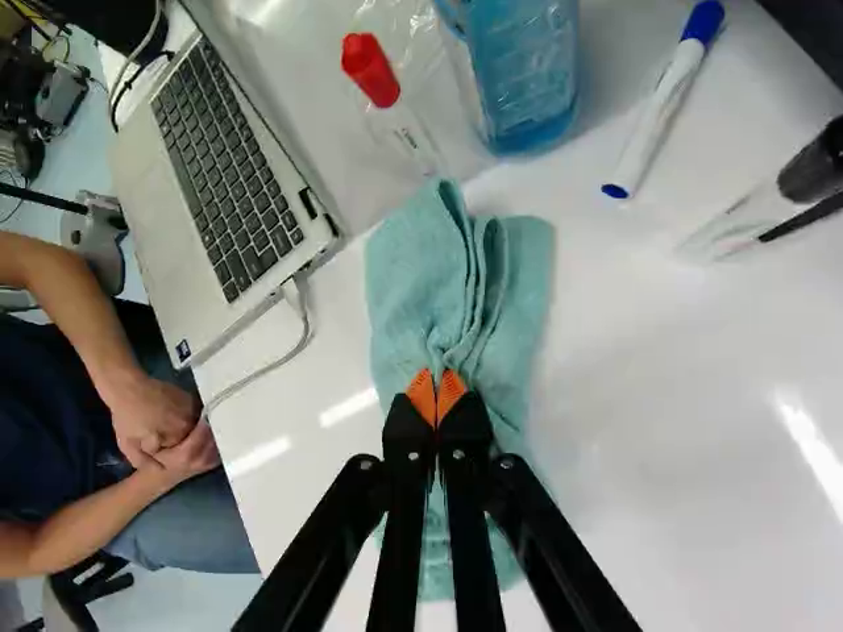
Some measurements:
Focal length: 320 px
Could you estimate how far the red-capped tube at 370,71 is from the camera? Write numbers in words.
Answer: Thirteen centimetres
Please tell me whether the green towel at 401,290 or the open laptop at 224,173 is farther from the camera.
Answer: The open laptop
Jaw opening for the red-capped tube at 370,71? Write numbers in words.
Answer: Two centimetres
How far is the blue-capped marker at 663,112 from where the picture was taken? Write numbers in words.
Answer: Eighteen centimetres
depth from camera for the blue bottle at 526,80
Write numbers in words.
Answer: Sixteen centimetres
